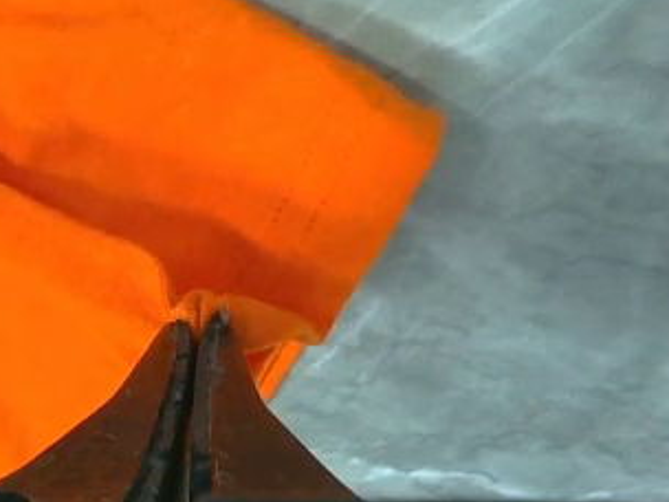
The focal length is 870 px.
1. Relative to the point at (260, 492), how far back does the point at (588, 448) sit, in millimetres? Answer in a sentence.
The depth gap between the point at (260, 492) and the farther point at (588, 448) is 150 mm.
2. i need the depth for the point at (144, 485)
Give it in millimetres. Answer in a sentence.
The distance between the camera and the point at (144, 485) comes out to 80 mm.
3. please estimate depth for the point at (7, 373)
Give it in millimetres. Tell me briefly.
The point at (7, 373) is at a depth of 223 mm.
